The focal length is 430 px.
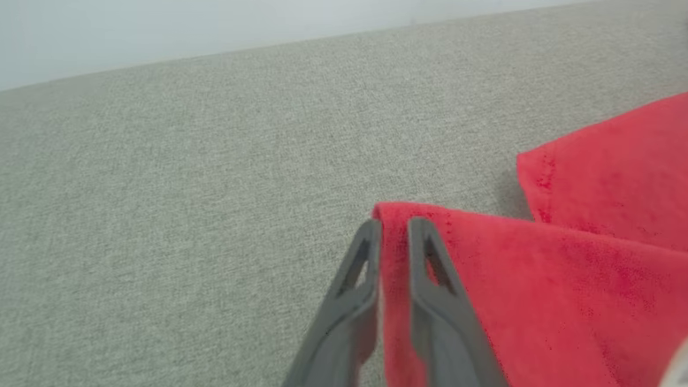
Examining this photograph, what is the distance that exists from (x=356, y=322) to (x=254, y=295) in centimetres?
10.3

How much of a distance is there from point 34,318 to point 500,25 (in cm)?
35.2

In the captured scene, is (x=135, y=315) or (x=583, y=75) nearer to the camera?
(x=135, y=315)

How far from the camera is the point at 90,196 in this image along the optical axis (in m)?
0.22

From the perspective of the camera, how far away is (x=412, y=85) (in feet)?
0.88

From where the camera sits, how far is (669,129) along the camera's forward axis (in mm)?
173

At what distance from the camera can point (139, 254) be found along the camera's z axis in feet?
0.62

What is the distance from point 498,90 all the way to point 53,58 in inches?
17.40

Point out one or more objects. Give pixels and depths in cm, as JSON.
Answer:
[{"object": "grey woven upholstery", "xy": [87, 237], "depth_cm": 20.1}]

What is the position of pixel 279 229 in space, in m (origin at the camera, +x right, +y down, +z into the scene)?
(-0.028, 0.016, 0.191)

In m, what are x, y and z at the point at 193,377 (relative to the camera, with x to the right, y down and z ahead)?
(-0.052, 0.064, 0.149)

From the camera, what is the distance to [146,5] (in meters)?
0.45

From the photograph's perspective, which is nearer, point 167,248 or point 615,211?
point 615,211

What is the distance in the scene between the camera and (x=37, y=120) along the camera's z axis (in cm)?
28.4

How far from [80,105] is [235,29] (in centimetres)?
22.8

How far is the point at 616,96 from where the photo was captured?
0.24 metres

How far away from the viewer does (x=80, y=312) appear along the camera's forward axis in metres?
0.17

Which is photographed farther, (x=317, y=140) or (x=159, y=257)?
(x=317, y=140)
